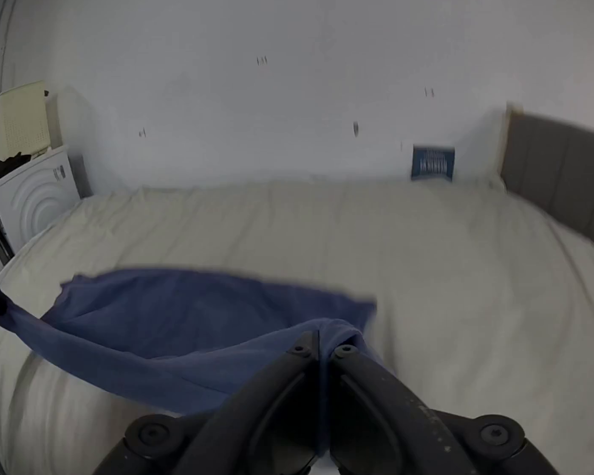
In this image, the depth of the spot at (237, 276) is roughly 380 mm.
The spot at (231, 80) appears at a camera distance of 785 mm.
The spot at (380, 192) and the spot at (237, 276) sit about 493 mm from each other.
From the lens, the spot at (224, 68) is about 762 mm away.
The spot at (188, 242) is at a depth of 531 mm.
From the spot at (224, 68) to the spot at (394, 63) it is 636 mm.
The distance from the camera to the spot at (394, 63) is 653 mm.
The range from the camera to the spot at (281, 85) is 771 mm.
